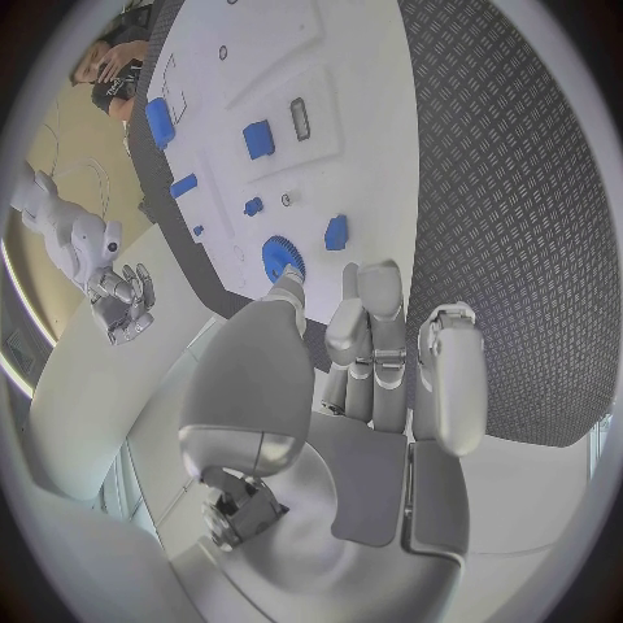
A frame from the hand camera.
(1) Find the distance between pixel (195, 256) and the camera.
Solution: Roughly 39.2 centimeters from the viewpoint.
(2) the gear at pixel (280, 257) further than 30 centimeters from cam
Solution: No.
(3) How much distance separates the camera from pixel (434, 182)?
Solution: Approximately 8.8 centimeters.
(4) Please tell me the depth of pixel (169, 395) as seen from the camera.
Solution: Estimated at 108.7 centimeters.
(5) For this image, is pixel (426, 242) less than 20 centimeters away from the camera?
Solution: Yes.
